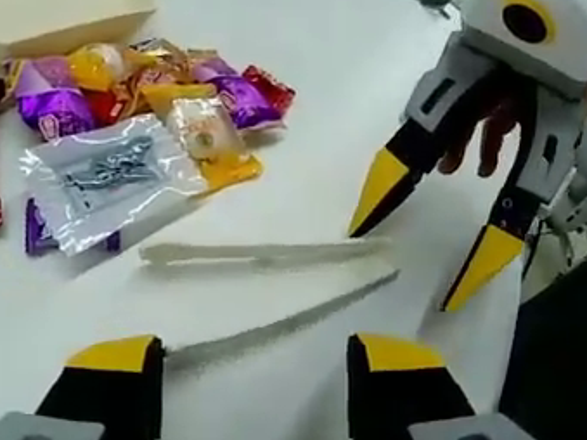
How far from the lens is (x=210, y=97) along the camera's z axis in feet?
0.665

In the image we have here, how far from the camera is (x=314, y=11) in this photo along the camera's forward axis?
0.430m

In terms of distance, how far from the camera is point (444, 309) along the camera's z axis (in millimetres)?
167

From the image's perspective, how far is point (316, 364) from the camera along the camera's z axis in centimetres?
15.7

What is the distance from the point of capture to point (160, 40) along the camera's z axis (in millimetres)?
230

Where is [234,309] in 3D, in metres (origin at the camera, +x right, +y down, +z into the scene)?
(-0.025, 0.039, 0.156)

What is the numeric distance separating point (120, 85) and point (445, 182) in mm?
267

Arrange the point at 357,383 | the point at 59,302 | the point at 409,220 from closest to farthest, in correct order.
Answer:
the point at 357,383
the point at 59,302
the point at 409,220

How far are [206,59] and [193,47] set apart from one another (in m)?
0.041

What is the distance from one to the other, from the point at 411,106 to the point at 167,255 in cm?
14.8

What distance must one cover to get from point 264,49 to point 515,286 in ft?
0.990

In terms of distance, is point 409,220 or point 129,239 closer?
point 129,239

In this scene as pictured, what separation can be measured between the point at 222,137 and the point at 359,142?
0.122m

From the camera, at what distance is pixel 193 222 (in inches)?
6.73

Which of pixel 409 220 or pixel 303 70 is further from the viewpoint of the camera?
pixel 303 70

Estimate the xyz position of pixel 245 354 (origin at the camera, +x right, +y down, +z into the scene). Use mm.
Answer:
(-19, 57, 146)

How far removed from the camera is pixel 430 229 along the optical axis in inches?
9.89

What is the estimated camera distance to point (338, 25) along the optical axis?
433 millimetres

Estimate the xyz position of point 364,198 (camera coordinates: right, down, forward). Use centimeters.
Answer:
(3.8, -1.1, 19.3)

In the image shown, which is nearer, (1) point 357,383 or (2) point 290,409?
(1) point 357,383

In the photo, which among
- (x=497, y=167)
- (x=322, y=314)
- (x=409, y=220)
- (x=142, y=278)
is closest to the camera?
(x=142, y=278)

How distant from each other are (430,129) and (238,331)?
0.139 meters

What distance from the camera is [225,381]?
136mm
